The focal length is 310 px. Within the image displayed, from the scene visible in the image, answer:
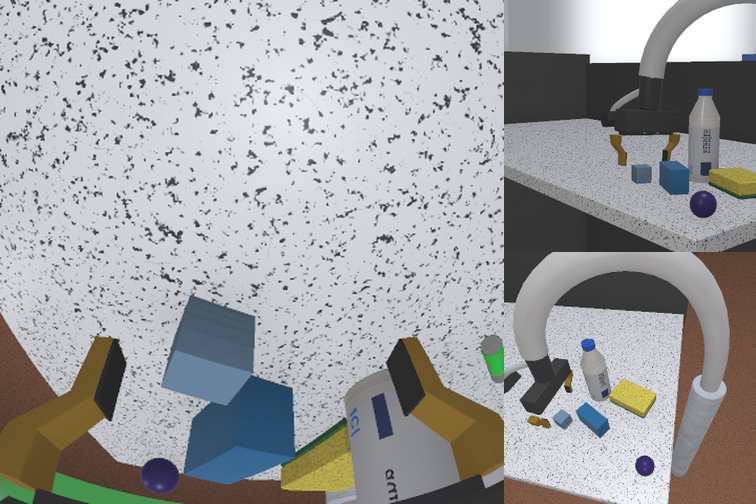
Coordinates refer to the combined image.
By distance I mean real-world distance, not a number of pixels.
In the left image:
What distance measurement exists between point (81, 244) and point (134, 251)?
0.084 feet

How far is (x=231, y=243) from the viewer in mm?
117

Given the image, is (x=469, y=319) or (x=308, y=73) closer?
(x=308, y=73)

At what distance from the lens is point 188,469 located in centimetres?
16.2

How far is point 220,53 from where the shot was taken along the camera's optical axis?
0.262ft

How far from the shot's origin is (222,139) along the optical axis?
0.313ft

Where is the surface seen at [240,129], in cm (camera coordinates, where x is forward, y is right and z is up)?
(9.3, -0.3, 3.9)

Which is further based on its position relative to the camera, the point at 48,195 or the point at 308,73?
the point at 48,195

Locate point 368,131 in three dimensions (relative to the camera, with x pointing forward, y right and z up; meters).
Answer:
(0.092, 0.038, 0.039)

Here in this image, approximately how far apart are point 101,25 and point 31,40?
0.099ft

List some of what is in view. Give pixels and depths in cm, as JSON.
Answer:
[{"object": "ball", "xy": [159, 475], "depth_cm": 23.7}, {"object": "cube", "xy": [210, 352], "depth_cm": 11.3}, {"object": "block", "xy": [243, 433], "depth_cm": 13.4}, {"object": "battery", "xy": [495, 358], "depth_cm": 13.8}, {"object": "sponge", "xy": [322, 463], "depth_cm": 19.1}]

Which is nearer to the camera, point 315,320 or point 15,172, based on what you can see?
point 15,172

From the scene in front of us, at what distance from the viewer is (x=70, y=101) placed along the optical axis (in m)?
0.087

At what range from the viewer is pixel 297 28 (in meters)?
0.075

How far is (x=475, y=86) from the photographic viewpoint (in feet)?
0.255

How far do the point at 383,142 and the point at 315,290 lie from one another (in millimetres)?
66

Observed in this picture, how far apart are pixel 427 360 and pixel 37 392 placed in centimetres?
227.5

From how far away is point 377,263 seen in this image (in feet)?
0.394
